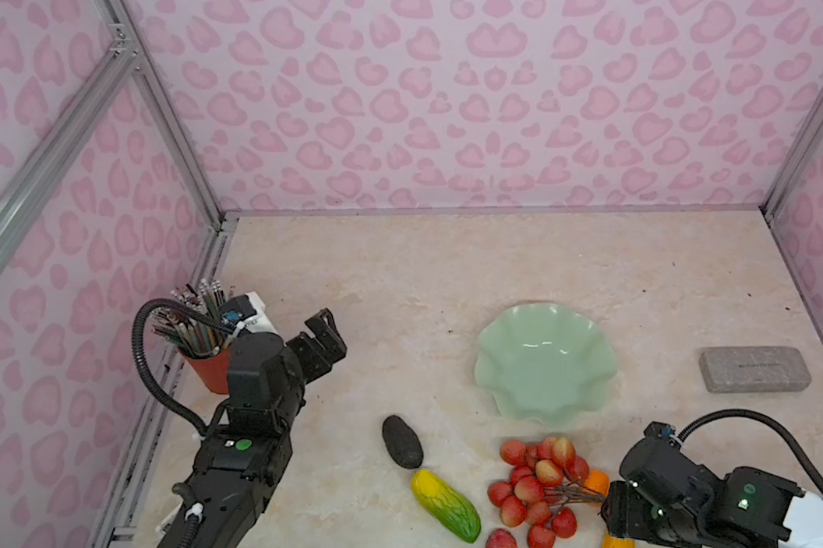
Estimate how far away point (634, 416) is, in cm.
94.4
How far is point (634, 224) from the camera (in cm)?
122.2
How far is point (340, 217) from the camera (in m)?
1.241
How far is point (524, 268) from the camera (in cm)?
114.4
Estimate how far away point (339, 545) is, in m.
0.818
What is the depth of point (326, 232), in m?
1.220
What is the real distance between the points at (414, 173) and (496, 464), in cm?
60.0
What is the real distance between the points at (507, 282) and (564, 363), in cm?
20.3
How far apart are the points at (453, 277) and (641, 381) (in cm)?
39.1
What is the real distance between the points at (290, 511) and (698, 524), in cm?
55.8
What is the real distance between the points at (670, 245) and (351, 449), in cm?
73.3
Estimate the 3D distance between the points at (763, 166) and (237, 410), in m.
1.091
